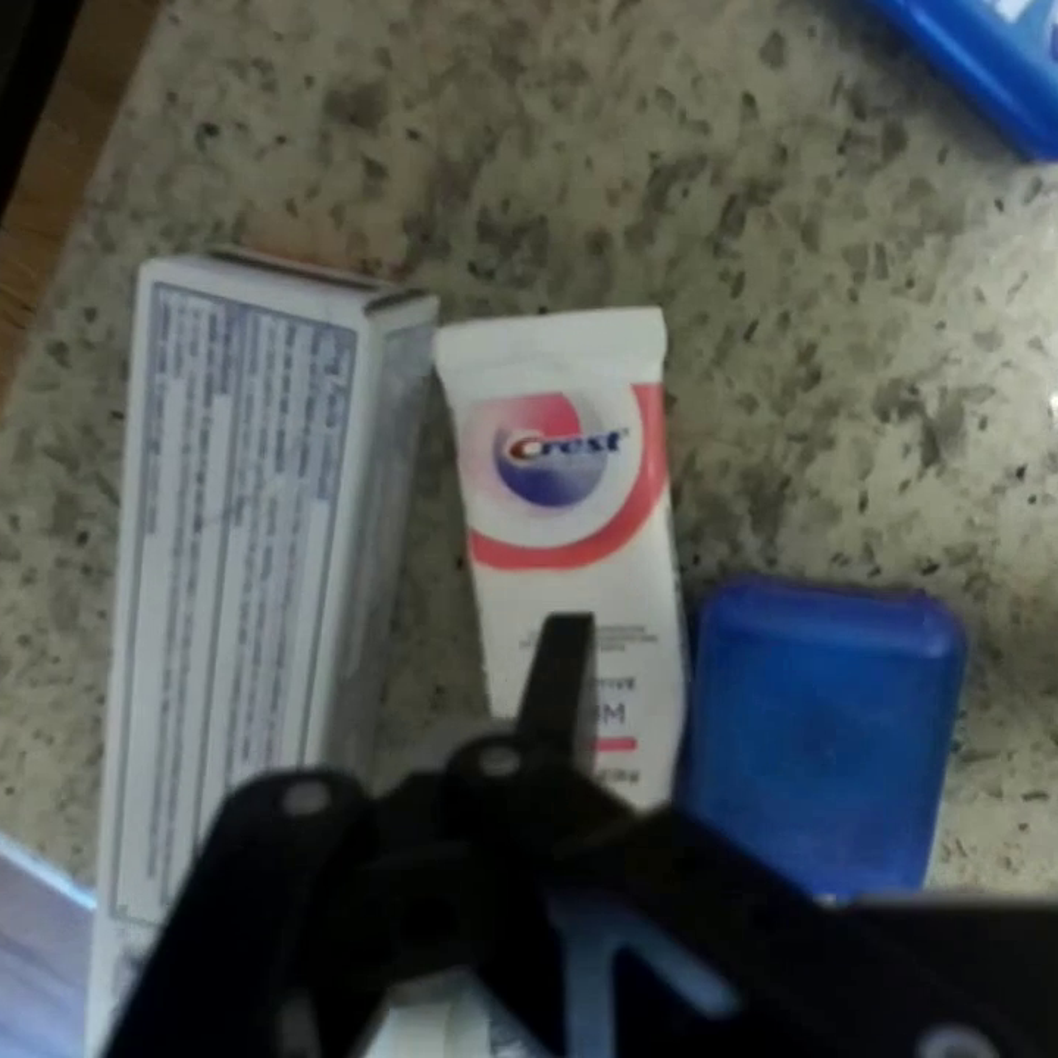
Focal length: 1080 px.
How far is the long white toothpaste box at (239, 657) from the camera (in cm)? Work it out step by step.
Real size ≈ 4.0 cm
Endpoints: (112, 646), (380, 670)
Size in pixels = √((380 - 112)² + (670 - 646)²) = 269 px
Distance from the camera = focal length · real size / size in pixels = 1080 · 4.0 / 269 = 16.1 cm
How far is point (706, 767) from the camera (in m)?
0.175
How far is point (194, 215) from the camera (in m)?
0.170
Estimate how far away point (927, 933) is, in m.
0.090
